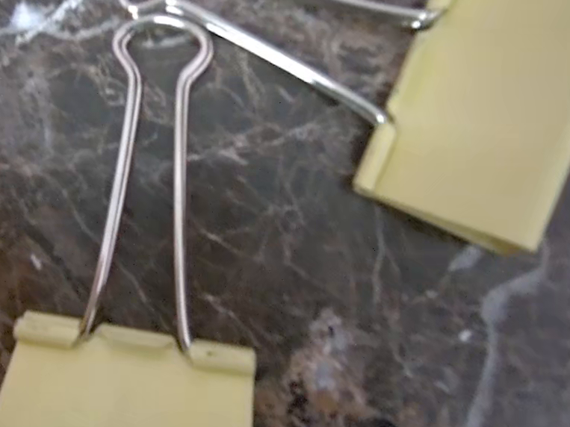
the pale yellow clip near column 119, row 416 camera range: 0.096 m
point column 496, row 381 camera range: 0.121 m
point column 63, row 163 camera depth: 0.106 m
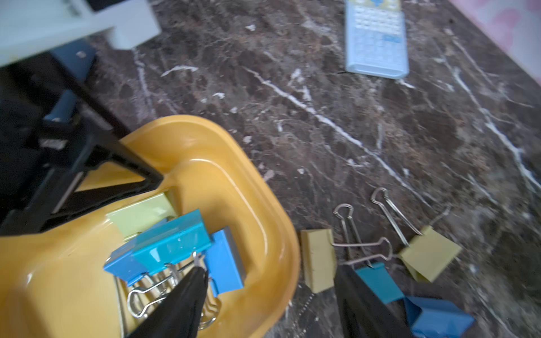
the marble table near column 351, row 117 camera range: 0.241 m
point column 224, row 74 camera range: 0.234 m
the teal clip near column 379, row 281 camera depth: 0.193 m
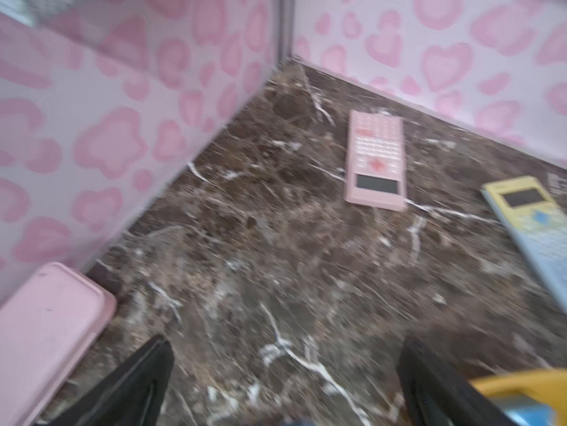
point column 69, row 236 camera range: 0.290 m
the pink calculator near column 374, row 162 camera range: 0.352 m
point column 494, row 126 camera depth: 0.397 m
